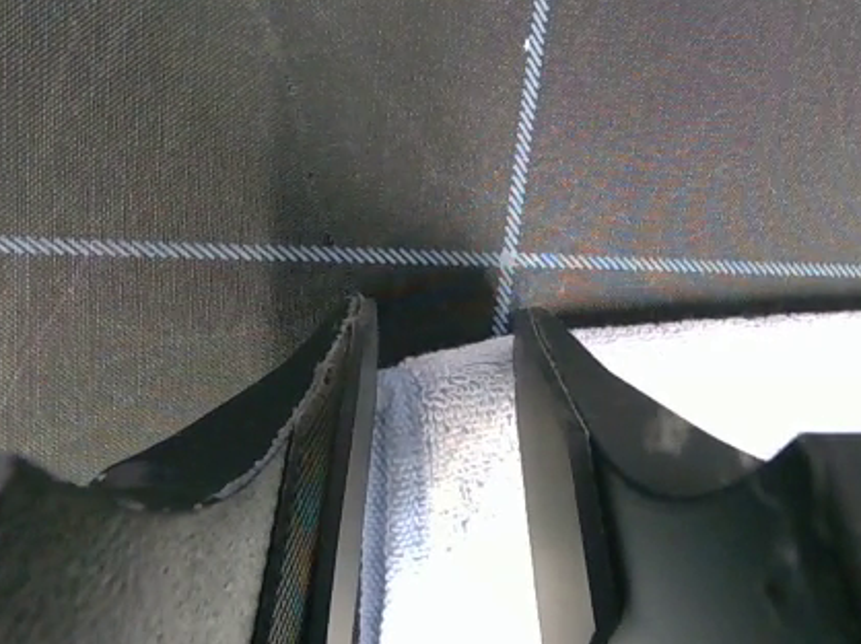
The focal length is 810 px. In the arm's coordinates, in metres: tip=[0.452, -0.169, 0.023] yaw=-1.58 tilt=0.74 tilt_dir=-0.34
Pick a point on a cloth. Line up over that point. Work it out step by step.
Cloth: at (448, 642)
Where the gripper would land: (430, 310)
Gap right in the picture ~ 0.001 m
Gap up in the picture ~ -0.068 m
Picture right, in the arm's axes = (cos(yaw), sin(yaw)) = (cos(-1.58), sin(-1.58)) = (-0.009, -1.000)
Picture up, in the arm's axes = (-sin(yaw), cos(yaw)) = (1.000, -0.009)
Move = gap right * picture right + gap up * picture up = 0.001 * (-0.009, -1.000) + (-0.068) * (1.000, -0.009) = (-0.068, 0.000) m
New position = tip + move = (0.452, -0.169) + (-0.068, 0.000) = (0.384, -0.169) m
Length of the move = sqrt((-0.068)**2 + 0.000**2) = 0.068 m
Already lined up (within 0.02 m)? 0.068 >= 0.02, so no
